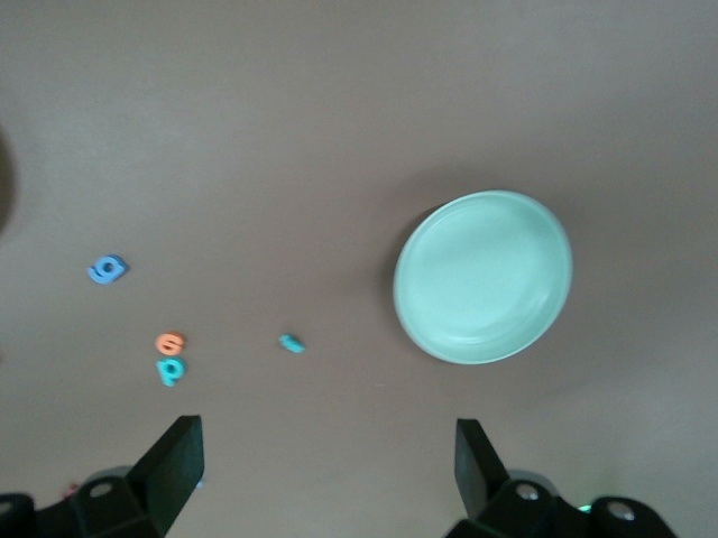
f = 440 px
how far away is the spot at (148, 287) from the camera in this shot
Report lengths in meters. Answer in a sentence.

The z-distance from the camera to the spot at (148, 287) is 0.464 meters.

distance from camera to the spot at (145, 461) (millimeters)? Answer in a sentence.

The depth of the spot at (145, 461) is 119 millimeters.

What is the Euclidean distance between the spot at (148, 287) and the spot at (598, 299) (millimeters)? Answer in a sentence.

In the real scene, the spot at (148, 287) and the spot at (598, 299) are separated by 519 millimeters, point to point.

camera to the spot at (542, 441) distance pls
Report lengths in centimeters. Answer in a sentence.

The distance from the camera to the spot at (542, 441) is 57.6 centimeters.

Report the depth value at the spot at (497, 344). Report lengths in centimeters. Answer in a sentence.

The spot at (497, 344) lies at roughly 51.1 centimeters from the camera.

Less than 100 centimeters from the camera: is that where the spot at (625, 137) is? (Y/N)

Y.

